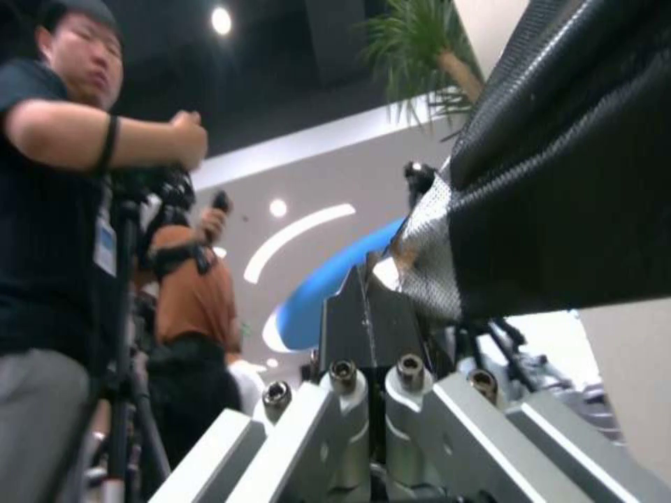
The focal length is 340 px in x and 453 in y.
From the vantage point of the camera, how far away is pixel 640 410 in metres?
0.462

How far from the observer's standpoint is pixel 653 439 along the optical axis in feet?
1.470

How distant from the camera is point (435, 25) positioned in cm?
142.5

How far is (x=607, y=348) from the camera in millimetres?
506

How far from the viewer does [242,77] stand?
4.468 m

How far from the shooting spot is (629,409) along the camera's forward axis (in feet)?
1.583
